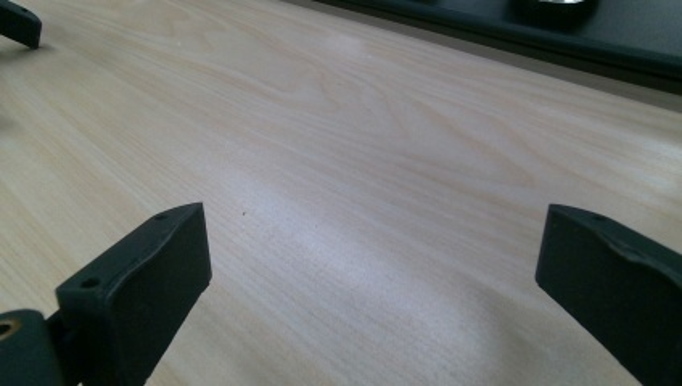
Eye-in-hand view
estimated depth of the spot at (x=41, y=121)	18.8cm.
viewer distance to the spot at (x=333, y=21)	21.9cm.
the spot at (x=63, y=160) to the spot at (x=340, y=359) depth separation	6.2cm.
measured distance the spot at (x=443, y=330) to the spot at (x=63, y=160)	18.8cm.
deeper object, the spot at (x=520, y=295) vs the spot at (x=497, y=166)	The spot at (x=497, y=166).
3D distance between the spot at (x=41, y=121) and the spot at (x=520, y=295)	24.4cm.
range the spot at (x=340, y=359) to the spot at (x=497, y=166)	9.6cm.
